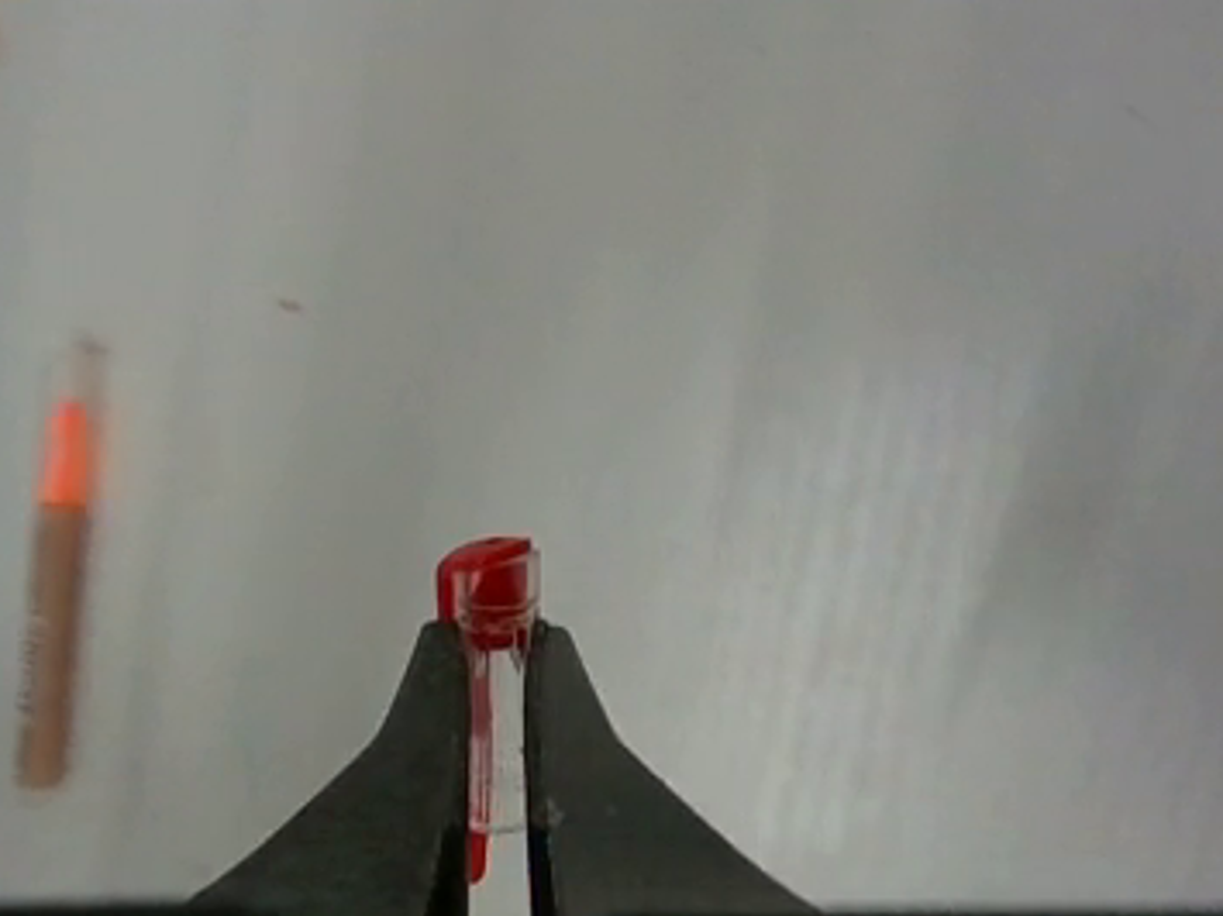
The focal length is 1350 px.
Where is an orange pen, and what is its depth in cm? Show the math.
Pixel: (70, 435)
Endpoints: (38, 787), (77, 345)
Size in the image = √((77 − 38)² + (787 − 345)²) = 444 px
Real size ≈ 11.7 cm
Depth = focal length × real size ÷ size in the image = 1350 × 11.7 ÷ 444 = 35.6 cm
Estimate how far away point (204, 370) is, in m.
0.316
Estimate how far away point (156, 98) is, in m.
0.321
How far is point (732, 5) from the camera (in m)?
0.236
